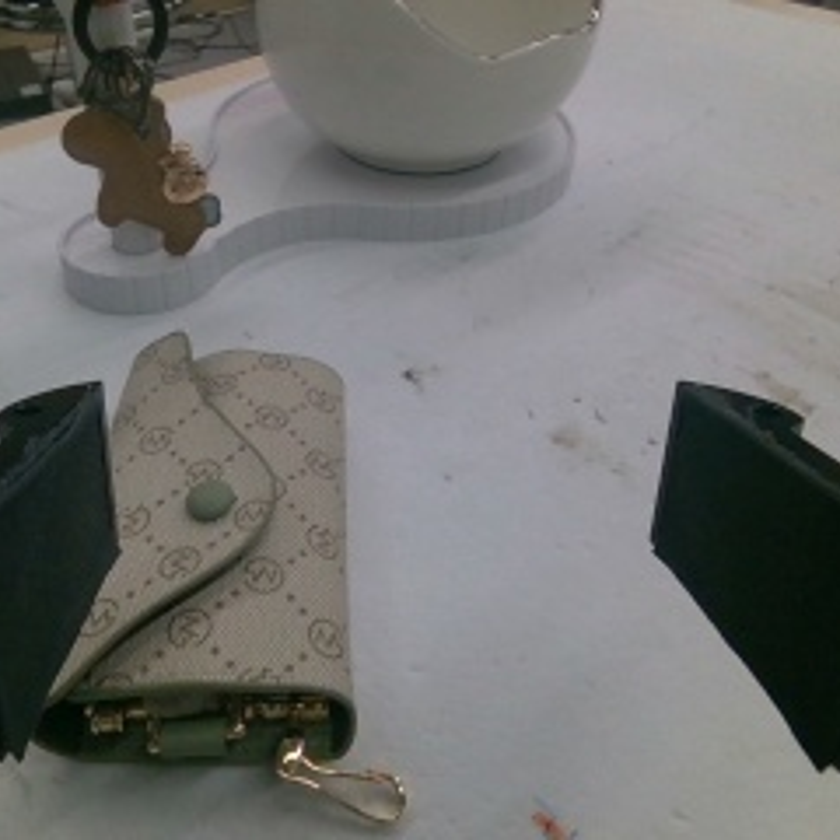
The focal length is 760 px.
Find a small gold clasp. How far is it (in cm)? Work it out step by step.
Pixel: (316, 778)
Edges: (283, 759), (403, 806)
Size in the image = √((403 − 283)² + (806 − 759)²) = 129 px
Physical size ≈ 2.5 cm
Depth = focal length × physical size / size in the image = 760 × 2.5 / 129 = 14.7 cm
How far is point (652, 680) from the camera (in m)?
0.166
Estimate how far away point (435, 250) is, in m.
0.303
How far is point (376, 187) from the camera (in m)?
0.311
